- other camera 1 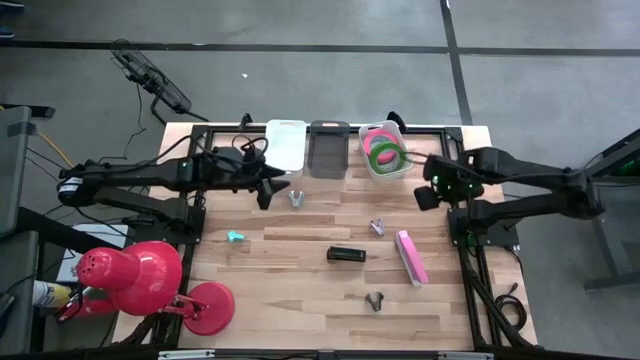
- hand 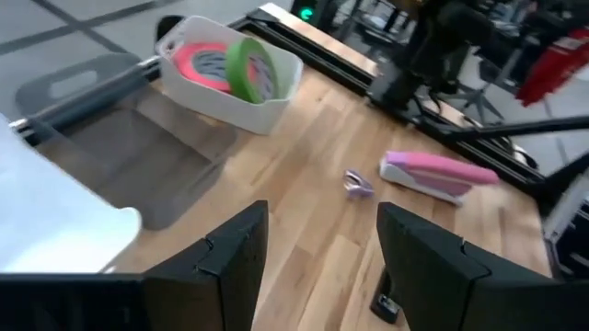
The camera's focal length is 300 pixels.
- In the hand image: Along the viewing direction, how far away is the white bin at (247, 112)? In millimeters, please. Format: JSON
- {"estimate_mm": 444}
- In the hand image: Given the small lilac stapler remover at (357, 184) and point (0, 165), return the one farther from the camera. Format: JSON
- {"estimate": "small lilac stapler remover at (357, 184)"}
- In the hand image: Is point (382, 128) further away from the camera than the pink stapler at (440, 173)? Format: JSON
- {"estimate": true}
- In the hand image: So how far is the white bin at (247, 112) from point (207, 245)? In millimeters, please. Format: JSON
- {"estimate_mm": 390}
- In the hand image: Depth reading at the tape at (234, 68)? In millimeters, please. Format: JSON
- {"estimate_mm": 416}
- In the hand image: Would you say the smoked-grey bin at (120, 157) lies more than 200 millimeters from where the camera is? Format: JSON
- {"estimate": true}
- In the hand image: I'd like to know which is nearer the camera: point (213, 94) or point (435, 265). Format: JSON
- {"estimate": "point (435, 265)"}
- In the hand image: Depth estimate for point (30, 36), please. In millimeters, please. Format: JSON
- {"estimate_mm": 1604}
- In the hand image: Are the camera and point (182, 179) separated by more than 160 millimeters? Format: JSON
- {"estimate": true}
